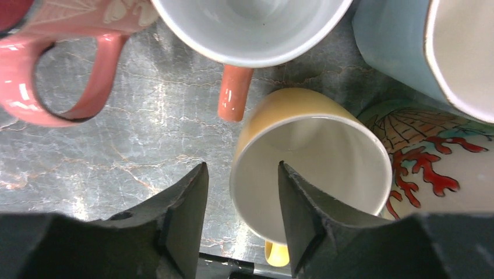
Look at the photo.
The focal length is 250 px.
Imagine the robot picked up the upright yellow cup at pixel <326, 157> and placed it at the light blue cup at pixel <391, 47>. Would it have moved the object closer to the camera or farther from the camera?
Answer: closer
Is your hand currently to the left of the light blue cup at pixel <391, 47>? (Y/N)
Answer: Y
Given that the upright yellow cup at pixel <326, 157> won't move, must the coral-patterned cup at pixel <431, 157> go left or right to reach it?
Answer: left
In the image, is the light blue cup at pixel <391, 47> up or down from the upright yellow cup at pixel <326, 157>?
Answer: up
